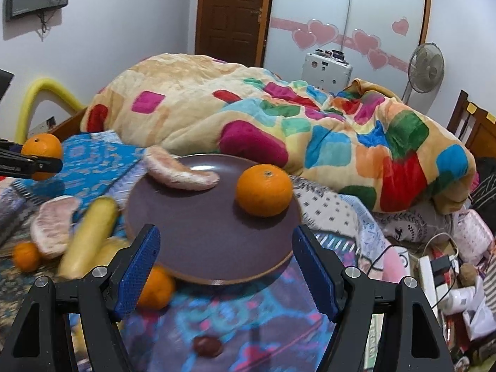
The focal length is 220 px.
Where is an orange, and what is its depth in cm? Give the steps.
Position in the image: (264, 190)
Edges: (235, 191), (293, 191)
Apparent size = 293 - 235 = 58 px
Real size ≈ 6.2 cm
Distance from the camera = focal length · real size / apparent size = 220 · 6.2 / 58 = 23.5 cm
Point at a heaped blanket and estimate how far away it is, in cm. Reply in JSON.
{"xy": [266, 116], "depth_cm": 55.9}
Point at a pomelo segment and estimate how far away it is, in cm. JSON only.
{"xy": [180, 174], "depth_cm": 25.1}
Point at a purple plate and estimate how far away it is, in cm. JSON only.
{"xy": [203, 236], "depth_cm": 21.5}
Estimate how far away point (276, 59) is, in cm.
175.4
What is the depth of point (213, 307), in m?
0.16
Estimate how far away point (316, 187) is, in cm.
29.0
